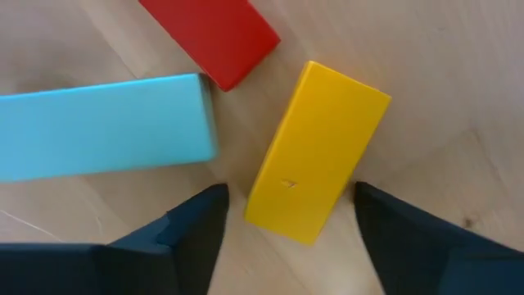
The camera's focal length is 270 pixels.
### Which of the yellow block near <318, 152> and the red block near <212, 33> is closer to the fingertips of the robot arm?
the yellow block

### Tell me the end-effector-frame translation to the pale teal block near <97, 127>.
left by 0.070 metres; up by 0.031 metres; back by 0.005 metres

